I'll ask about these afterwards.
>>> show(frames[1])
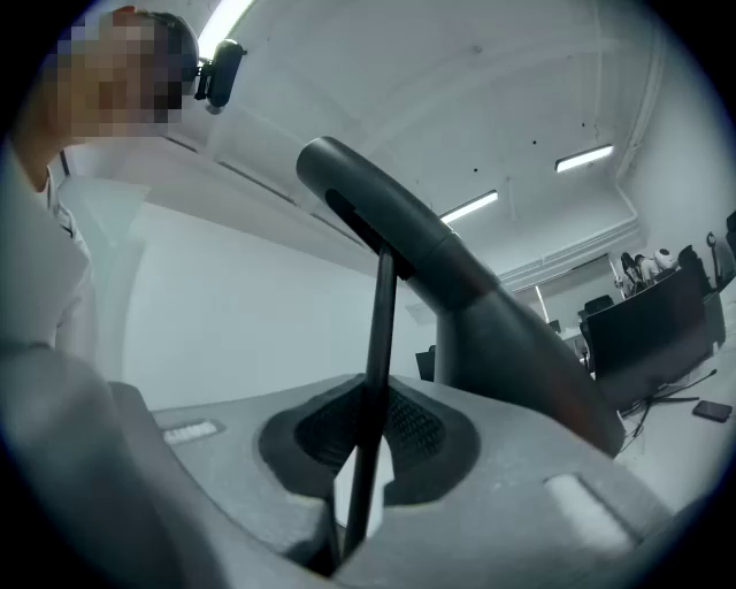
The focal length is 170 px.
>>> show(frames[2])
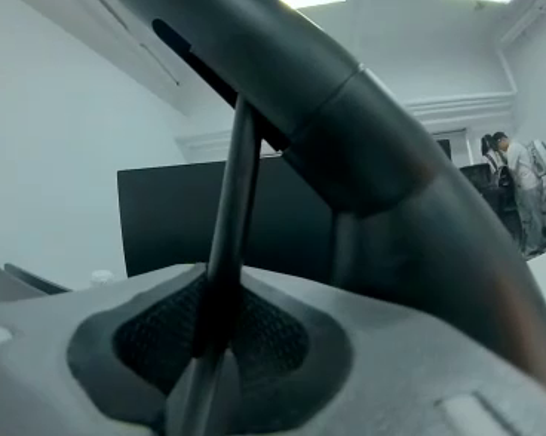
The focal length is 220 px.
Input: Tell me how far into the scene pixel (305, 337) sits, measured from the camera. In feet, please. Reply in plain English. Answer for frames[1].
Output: About 5.4 feet from the camera.
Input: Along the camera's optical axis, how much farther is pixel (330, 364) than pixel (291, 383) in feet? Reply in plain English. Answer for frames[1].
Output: It's 1.3 feet deeper.
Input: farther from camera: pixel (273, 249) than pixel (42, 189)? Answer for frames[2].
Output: no
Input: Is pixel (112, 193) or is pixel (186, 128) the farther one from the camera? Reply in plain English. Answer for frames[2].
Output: Pixel (186, 128) sits farther back.
